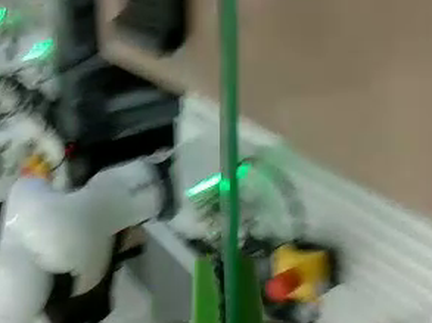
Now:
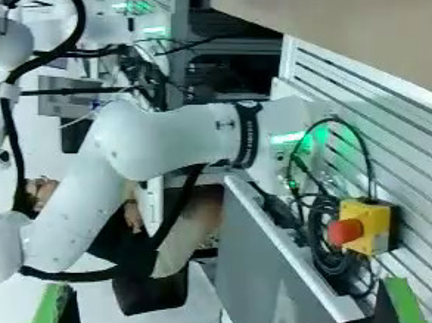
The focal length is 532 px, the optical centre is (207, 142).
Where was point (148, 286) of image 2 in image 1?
[70, 303]
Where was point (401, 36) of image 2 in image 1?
[332, 125]
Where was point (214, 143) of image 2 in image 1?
[131, 209]
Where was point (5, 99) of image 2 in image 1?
out of view
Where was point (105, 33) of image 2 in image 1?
out of view
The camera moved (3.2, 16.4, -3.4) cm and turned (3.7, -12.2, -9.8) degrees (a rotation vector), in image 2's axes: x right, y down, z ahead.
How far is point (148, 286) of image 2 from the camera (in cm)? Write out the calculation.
In image 1: (70, 303)
Lens distortion: too large to triangulate
Depth by eye ~ 269.5 cm
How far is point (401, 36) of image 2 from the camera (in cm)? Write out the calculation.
In image 1: (332, 125)
Lens distortion: too large to triangulate
Depth by eye ~ 54.3 cm
